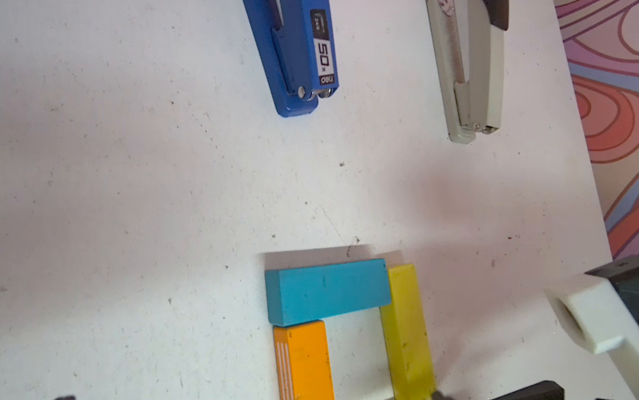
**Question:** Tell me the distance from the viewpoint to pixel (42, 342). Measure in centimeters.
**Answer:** It's 13.0 cm away.

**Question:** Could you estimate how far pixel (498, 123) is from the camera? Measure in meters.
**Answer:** 0.356 m from the camera.

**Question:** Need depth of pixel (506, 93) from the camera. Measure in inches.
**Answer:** It's roughly 18.1 in from the lens.

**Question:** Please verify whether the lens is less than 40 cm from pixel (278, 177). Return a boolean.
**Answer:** true

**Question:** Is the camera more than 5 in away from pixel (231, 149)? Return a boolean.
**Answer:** true

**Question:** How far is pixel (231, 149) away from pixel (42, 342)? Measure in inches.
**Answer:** 5.1 in

